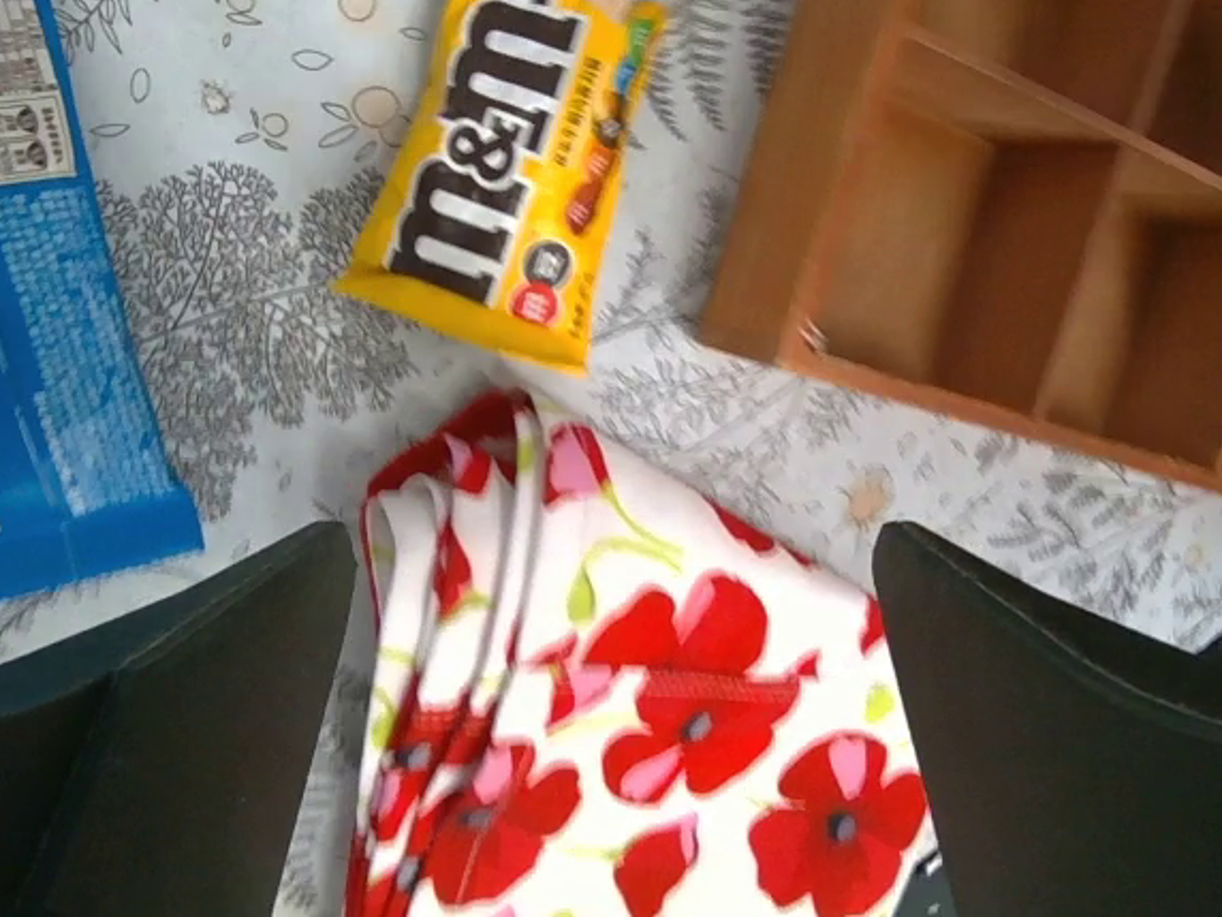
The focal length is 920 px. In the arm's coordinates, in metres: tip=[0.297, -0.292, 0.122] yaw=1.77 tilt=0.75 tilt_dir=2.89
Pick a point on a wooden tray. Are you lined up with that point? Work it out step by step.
Wooden tray: at (1082, 63)
Where the gripper would land if it went straight down: (472, 408)
Gap right in the picture ≈ 0.184 m
Gap up in the picture ≈ 0.096 m
Picture right, in the arm's axes = (cos(yaw), sin(yaw)) = (cos(1.77), sin(1.77)) = (-0.198, 0.980)
Picture up, in the arm's axes = (-sin(yaw), cos(yaw)) = (-0.980, -0.198)
Move = gap right * picture right + gap up * picture up = 0.184 * (-0.198, 0.980) + 0.096 * (-0.980, -0.198) = (-0.131, 0.161) m
New position = tip + move = (0.297, -0.292) + (-0.131, 0.161) = (0.166, -0.131) m
Length of the move = sqrt((-0.131)^2 + 0.161^2) = 0.208 m
Lined up (within 0.02 m)? 0.208 >= 0.02, so no
